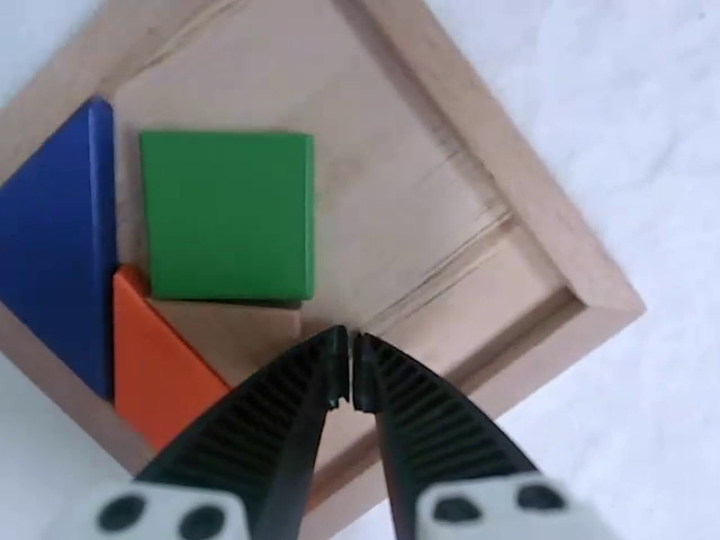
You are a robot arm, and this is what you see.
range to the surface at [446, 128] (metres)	0.111
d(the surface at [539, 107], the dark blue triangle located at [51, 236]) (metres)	0.111
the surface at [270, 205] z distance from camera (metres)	0.111
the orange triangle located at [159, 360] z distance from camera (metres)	0.119
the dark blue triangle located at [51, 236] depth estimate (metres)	0.113
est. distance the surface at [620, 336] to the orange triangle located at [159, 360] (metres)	0.111
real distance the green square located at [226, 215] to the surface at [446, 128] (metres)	0.052
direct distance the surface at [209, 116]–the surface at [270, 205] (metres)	0.023
